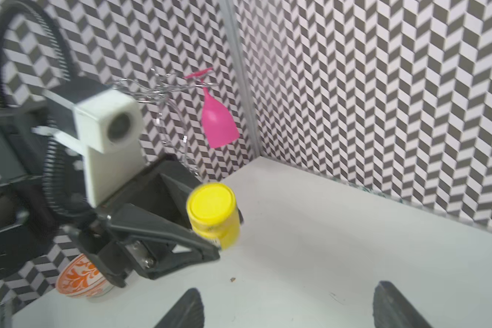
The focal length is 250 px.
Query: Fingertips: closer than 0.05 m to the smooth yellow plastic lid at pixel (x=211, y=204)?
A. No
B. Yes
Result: A
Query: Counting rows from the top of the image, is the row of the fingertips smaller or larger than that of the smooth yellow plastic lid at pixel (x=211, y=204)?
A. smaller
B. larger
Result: B
